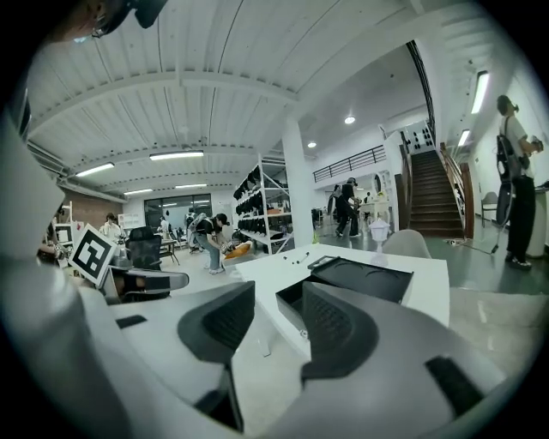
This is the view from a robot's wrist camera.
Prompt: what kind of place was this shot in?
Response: It's a large indoor workspace with a white ceiling and several people in it.

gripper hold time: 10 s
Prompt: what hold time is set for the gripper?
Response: 10 s

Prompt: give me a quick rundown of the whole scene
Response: A two-jawed gripper points toward a white table with a black open case or tray on it. Behind it are people standing or bending over, a tall shelving rack full of dark items, and a white pillar. A staircase goes up on the right, and a square black-and-white marker is visible on the left.

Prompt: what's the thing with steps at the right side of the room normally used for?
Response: Walking between floors

Prompt: Depth estimate for the surface at <277, 237>, please. Report lengths in feet. No need to be exact.
Response: About 7 ft.

